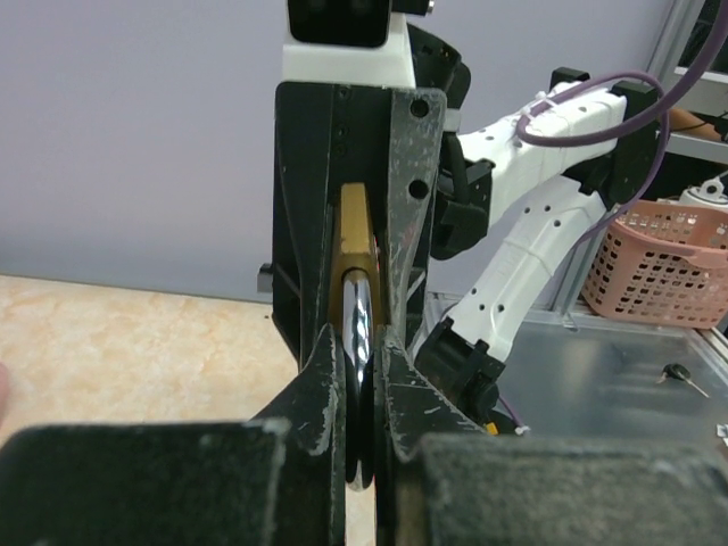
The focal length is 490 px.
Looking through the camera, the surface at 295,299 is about 19.6 centimetres away.
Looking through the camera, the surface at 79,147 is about 72.4 centimetres away.
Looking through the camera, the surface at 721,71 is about 75.8 centimetres away.
